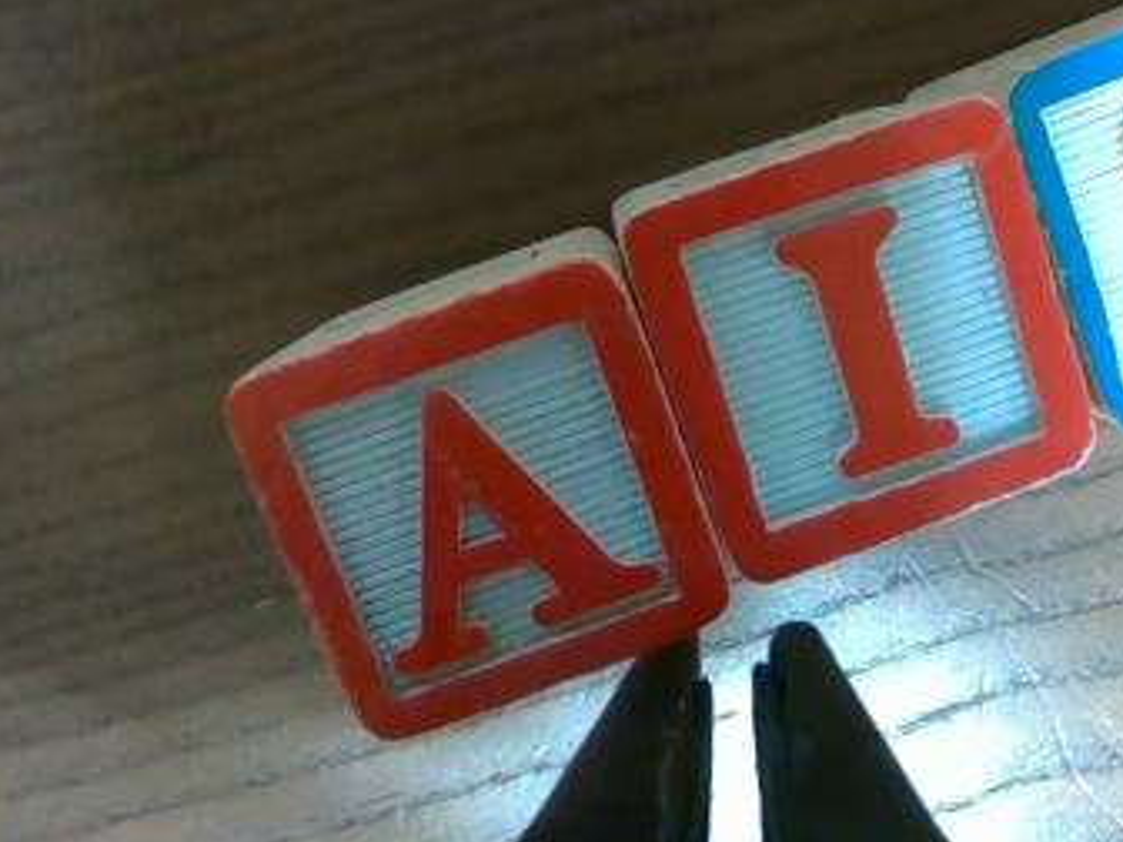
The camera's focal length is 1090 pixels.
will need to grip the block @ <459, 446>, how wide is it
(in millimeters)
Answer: Probably around 29 mm.
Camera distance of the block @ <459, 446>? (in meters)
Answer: Somewhere near 0.08 m.
